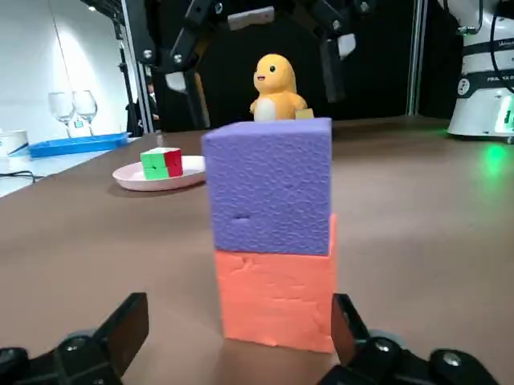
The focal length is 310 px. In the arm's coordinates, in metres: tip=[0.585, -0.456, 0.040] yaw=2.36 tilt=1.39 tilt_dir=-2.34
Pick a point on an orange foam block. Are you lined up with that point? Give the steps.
Orange foam block: at (277, 297)
Spot straight below the gripper: (249, 362)
Error right in the picture: about 0.018 m
Error up in the picture: about 0.011 m
Picture right, in the arm's axes = (cos(yaw), sin(yaw)) = (cos(2.36), sin(2.36)) = (-0.710, 0.704)
Picture up, in the arm's axes = (-sin(yaw), cos(yaw)) = (-0.704, -0.710)
Move = error right * picture right + error up * picture up = 0.018 * (-0.710, 0.704) + 0.011 * (-0.704, -0.710) = (-0.021, 0.005) m
Goal = tip + move = (0.585, -0.456) + (-0.021, 0.005) = (0.564, -0.451) m
Length of the move = sqrt((-0.021)^2 + 0.005^2) = 0.022 m
Lined up (within 0.02 m)? 0.022 >= 0.02, so no
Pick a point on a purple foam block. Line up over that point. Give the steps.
Purple foam block: at (270, 185)
Spot straight below the gripper: (249, 362)
Error right in the picture: about 0.019 m
Error up in the picture: about 0.009 m
Picture right, in the arm's axes = (cos(yaw), sin(yaw)) = (cos(2.36), sin(2.36)) = (-0.710, 0.704)
Picture up, in the arm's axes = (-sin(yaw), cos(yaw)) = (-0.704, -0.710)
Move = error right * picture right + error up * picture up = 0.019 * (-0.710, 0.704) + 0.009 * (-0.704, -0.710) = (-0.020, 0.007) m
Goal = tip + move = (0.585, -0.456) + (-0.020, 0.007) = (0.565, -0.449) m
Length of the move = sqrt((-0.020)^2 + 0.007^2) = 0.021 m
Lined up already (within 0.02 m)? 0.021 >= 0.02, so no
